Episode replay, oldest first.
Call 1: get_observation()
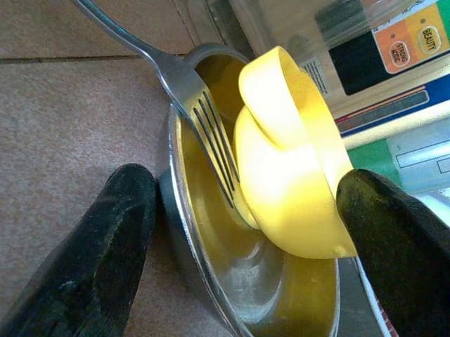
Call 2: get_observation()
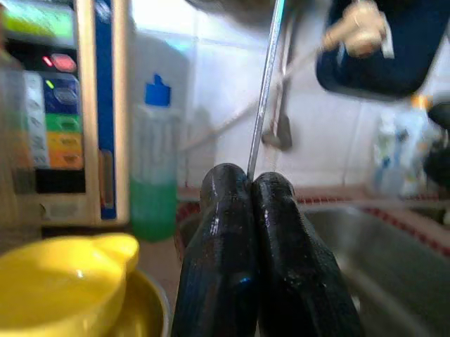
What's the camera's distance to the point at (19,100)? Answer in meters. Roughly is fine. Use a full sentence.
The distance from the camera to the point at (19,100) is 0.27 m.
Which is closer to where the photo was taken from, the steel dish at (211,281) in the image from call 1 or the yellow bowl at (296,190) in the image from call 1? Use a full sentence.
Of the steel dish at (211,281) in the image from call 1 and the yellow bowl at (296,190) in the image from call 1, the lower depth value goes to the steel dish.
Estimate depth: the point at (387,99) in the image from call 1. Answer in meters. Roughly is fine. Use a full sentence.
The z-distance from the camera to the point at (387,99) in the image from call 1 is 0.22 m.
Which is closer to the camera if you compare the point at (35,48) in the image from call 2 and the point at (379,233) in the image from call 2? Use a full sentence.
When the point at (35,48) in the image from call 2 and the point at (379,233) in the image from call 2 are compared by distance to the camera, the closer is the point at (35,48) in the image from call 2.
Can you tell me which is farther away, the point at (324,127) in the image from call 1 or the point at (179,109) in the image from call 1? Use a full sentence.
Comparing the point at (179,109) in the image from call 1 and the point at (324,127) in the image from call 1, the more distant object is the point at (324,127) in the image from call 1.
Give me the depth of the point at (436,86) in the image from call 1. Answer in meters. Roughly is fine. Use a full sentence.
The photo places the point at (436,86) in the image from call 1 at a depth of 0.20 m.
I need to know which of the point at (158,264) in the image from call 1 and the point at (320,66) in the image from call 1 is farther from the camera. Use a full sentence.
Between the point at (320,66) in the image from call 1 and the point at (158,264) in the image from call 1, the one that lies farther from the camera is the point at (320,66) in the image from call 1.
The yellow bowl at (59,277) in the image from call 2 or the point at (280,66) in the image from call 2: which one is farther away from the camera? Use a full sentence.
Comparing the point at (280,66) in the image from call 2 and the yellow bowl at (59,277) in the image from call 2, the more distant object is the point at (280,66) in the image from call 2.
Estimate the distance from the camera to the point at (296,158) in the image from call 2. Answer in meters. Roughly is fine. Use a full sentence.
Looking through the camera, the point at (296,158) in the image from call 2 is about 0.61 m away.
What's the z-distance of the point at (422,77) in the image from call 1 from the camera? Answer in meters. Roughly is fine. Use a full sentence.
The distance between the lens and the point at (422,77) in the image from call 1 is 0.20 m.
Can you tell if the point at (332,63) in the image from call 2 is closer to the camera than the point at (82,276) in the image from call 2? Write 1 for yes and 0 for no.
0
